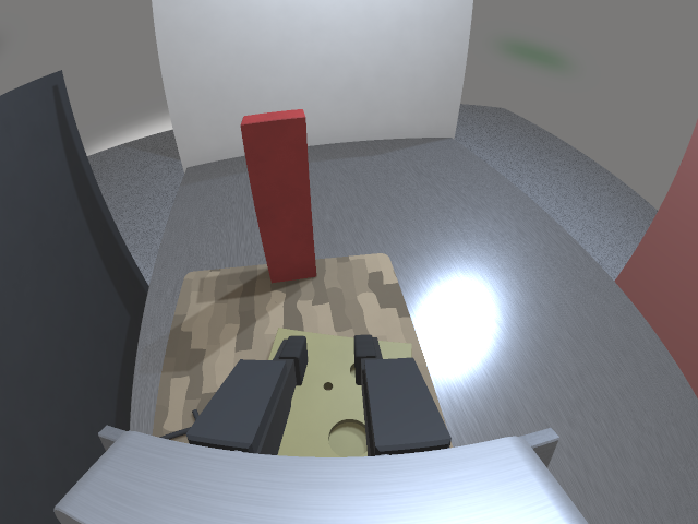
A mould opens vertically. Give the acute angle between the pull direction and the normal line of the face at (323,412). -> 0 deg
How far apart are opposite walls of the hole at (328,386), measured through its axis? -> 0.9 centimeters
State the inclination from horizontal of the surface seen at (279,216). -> 90 deg
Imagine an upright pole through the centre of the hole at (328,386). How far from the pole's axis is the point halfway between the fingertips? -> 4.2 centimeters
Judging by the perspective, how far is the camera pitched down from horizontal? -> 44 deg
